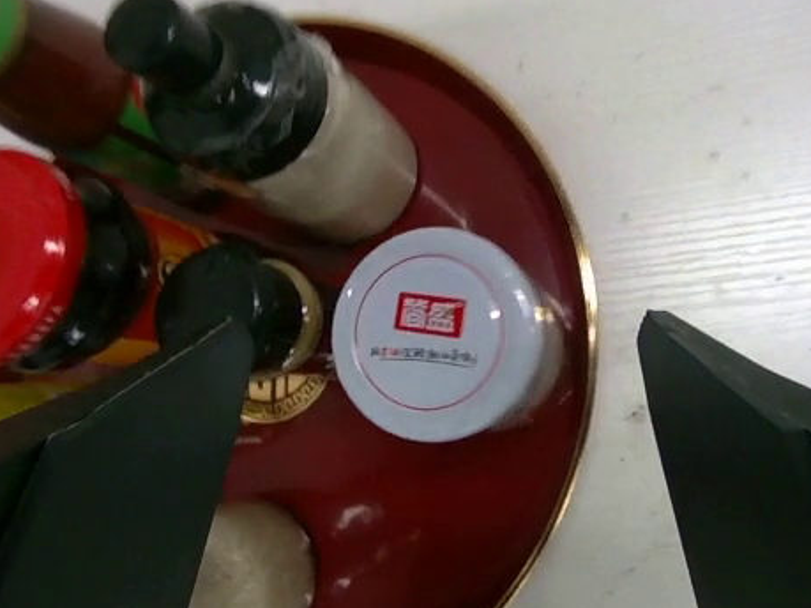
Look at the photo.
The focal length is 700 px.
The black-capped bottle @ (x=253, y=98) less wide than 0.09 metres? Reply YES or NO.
YES
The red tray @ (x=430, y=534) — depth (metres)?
0.279 metres
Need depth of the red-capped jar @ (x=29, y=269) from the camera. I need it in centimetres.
19.3 centimetres
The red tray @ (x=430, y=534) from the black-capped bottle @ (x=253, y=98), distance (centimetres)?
18.2 centimetres
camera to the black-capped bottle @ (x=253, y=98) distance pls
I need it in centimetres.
21.4 centimetres
